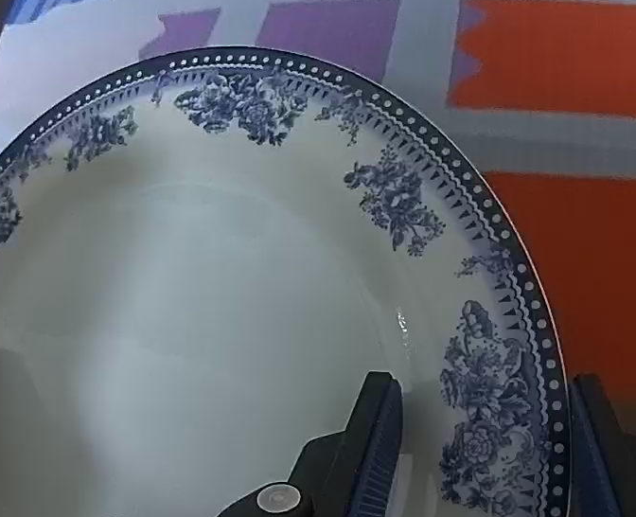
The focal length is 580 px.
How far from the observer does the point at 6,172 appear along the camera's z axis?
187mm

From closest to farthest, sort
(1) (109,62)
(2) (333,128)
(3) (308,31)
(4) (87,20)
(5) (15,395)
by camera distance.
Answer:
(2) (333,128) → (5) (15,395) → (3) (308,31) → (1) (109,62) → (4) (87,20)

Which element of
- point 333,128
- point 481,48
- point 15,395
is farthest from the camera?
point 481,48

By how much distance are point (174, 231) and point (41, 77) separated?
0.611 ft

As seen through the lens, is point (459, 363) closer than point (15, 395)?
Yes

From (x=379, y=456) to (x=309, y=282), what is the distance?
5.9 cm

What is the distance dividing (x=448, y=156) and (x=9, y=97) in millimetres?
274

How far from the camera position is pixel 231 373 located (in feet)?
0.50

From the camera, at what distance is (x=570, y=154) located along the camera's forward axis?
179mm

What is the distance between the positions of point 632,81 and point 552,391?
0.14 metres

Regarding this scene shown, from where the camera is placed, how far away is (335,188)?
146mm

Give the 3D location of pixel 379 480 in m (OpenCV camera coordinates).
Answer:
(0.009, 0.039, 0.097)

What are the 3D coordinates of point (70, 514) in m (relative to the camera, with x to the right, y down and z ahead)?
(-0.081, 0.076, 0.156)

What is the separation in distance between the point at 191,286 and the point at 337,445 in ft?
0.27

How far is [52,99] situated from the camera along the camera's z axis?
0.27 m

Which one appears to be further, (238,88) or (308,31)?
(308,31)

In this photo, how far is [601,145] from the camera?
6.95 inches

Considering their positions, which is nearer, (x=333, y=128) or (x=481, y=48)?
(x=333, y=128)

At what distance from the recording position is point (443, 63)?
0.683 ft

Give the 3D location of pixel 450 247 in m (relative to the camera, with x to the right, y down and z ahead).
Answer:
(0.029, -0.002, 0.127)

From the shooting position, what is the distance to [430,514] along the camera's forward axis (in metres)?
0.11

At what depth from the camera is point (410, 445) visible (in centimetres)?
12.0

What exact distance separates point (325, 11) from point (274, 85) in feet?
0.32
